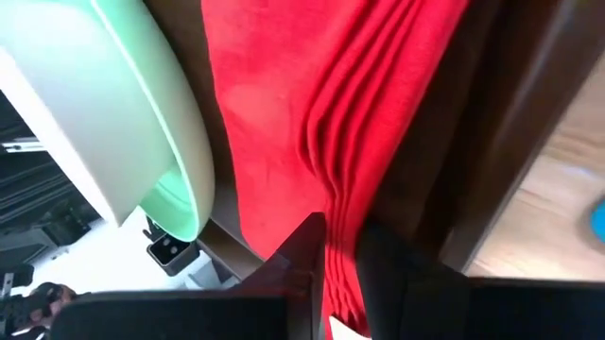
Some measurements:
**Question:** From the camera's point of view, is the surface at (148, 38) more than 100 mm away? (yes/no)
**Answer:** yes

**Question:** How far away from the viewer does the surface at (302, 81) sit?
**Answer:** 109 mm

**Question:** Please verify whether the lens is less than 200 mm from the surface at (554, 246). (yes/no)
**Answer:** yes

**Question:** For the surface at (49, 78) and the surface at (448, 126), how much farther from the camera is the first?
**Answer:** 63 mm

